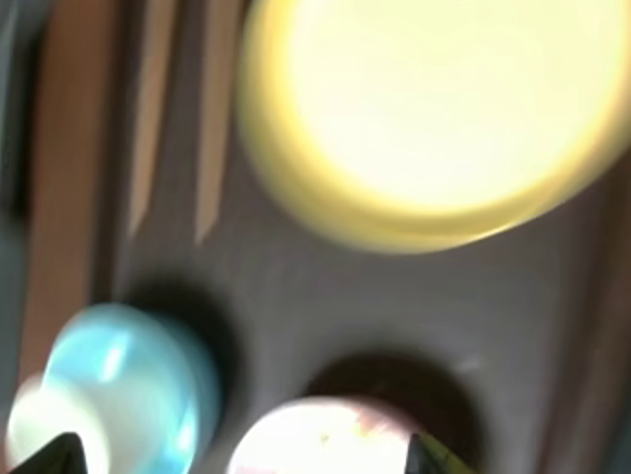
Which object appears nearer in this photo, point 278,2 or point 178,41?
point 278,2

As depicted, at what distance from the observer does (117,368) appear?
349mm

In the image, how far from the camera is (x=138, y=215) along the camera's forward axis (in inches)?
15.11

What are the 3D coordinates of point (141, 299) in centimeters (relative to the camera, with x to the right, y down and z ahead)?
(-11.7, 4.2, 38.6)

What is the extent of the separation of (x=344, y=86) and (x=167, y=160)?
12.3 centimetres

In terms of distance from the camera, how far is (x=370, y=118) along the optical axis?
0.323 m

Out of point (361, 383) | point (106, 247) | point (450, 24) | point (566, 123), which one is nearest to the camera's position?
point (566, 123)

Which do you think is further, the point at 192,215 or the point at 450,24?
the point at 192,215

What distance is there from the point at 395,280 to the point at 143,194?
17.4cm

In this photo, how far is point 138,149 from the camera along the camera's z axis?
0.381 metres

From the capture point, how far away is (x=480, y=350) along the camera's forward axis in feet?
1.008

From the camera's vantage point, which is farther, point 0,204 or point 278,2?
point 0,204

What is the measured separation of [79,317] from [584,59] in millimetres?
342

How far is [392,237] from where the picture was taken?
317 millimetres

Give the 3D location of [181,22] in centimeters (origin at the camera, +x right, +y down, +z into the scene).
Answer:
(-8.3, -13.2, 36.5)

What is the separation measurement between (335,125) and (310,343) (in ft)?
0.403

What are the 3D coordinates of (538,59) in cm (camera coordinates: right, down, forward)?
(10.1, -8.1, 29.2)

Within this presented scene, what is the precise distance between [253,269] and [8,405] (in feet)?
0.814

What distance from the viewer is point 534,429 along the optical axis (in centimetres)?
29.9

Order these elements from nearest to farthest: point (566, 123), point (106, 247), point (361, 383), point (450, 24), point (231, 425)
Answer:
point (566, 123) < point (450, 24) < point (361, 383) < point (231, 425) < point (106, 247)

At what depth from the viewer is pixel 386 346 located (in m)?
0.325

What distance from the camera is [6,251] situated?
411 millimetres

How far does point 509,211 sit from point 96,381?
24.2cm
